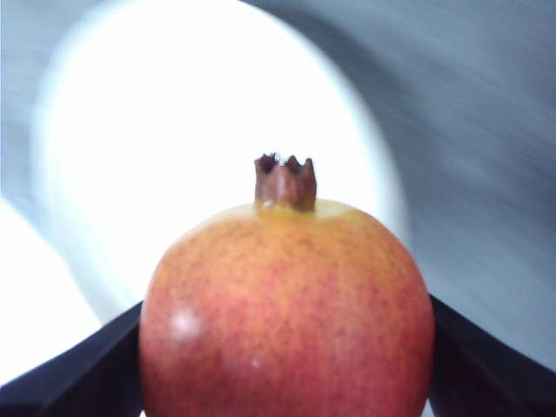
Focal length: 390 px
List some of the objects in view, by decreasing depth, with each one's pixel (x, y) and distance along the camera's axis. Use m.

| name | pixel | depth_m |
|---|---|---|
| white object | [44, 314] | 0.300 |
| white object | [154, 117] | 0.216 |

